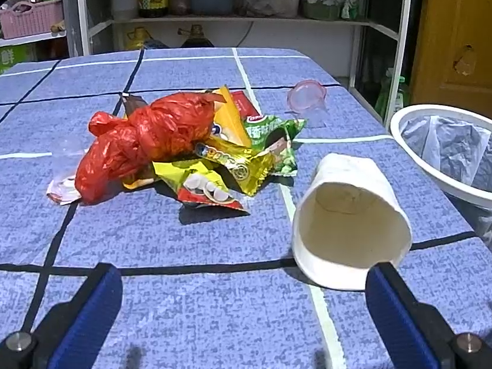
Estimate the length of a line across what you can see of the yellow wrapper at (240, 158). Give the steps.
Physical span ≈ 5.6 cm
Endpoints: (212, 136), (265, 178)
Span in the image = √((265 - 212)² + (178 - 136)²) = 68 px
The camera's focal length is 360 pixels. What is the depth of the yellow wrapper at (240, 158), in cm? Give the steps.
Distance = focal length × physical span / span in the image = 360 × 5.6 / 68 = 29.6 cm
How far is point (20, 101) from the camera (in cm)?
44.5
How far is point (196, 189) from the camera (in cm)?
25.0
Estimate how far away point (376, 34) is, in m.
1.28
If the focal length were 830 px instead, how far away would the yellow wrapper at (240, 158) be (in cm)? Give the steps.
Distance = focal length × physical span / span in the image = 830 × 5.6 / 68 = 68.4 cm
